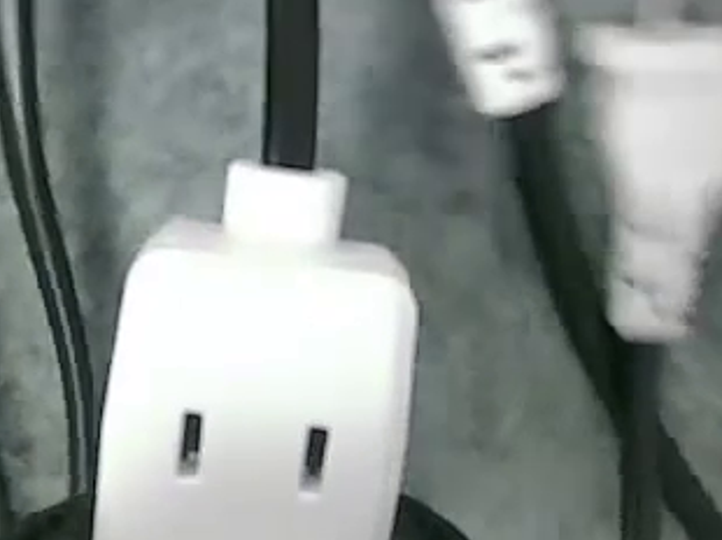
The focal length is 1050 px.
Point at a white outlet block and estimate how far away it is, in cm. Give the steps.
Pixel: (248, 503)
Edges: (104, 420), (404, 458)
Apparent size = sqrt((404 - 104)^2 + (458 - 420)^2) = 302 px
True size: about 3.2 cm
Depth = focal length * true size / apparent size = 1050 * 3.2 / 302 = 11.1 cm
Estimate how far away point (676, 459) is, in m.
0.152
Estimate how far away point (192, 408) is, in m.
0.111
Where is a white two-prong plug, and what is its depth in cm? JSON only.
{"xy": [681, 105], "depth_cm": 13.0}
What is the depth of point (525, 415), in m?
0.154
